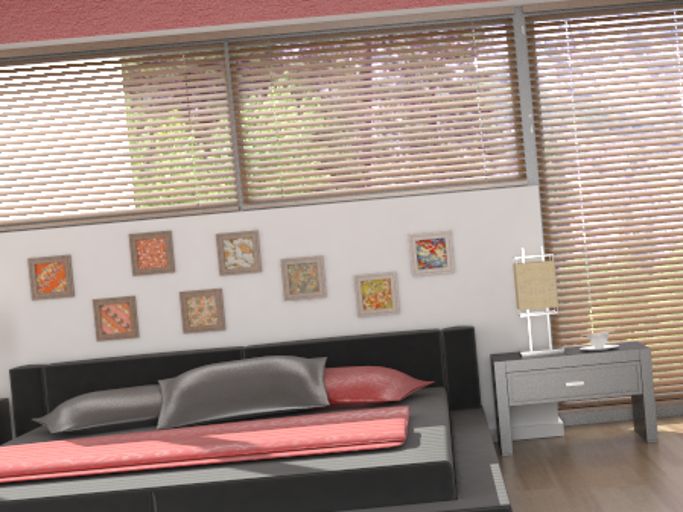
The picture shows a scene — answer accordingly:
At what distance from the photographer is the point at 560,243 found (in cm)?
663

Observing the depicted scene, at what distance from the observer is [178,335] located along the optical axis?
21.3 ft

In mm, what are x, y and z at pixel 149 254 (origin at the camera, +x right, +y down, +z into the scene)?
(-900, -6, 6485)

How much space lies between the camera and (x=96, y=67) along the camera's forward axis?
6.84 metres

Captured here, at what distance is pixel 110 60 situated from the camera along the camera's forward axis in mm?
6830

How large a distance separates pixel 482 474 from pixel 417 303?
6.52 ft

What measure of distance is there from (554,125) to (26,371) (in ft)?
9.09

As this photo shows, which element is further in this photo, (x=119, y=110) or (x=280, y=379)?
(x=119, y=110)

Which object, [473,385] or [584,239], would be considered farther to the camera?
[584,239]

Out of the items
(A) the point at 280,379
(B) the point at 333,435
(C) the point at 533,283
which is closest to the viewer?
(B) the point at 333,435

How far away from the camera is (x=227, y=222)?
254 inches

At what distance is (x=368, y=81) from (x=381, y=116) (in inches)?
7.2

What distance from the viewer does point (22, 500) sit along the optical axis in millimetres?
4204

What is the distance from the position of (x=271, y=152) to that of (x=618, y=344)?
1.96m

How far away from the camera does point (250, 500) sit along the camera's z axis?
4.15m

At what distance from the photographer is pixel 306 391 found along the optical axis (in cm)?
566

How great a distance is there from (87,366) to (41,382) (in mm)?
223

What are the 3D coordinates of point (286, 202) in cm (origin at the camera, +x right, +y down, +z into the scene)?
(-27, -26, 670)

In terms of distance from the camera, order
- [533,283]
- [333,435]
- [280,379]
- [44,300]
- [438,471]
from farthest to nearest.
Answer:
1. [44,300]
2. [533,283]
3. [280,379]
4. [333,435]
5. [438,471]

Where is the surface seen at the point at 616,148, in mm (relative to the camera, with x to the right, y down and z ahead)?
(1360, -535, 6594)

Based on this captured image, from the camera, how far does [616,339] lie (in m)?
6.61

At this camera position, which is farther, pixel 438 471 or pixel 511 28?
pixel 511 28

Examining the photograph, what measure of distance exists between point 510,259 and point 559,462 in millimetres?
1138
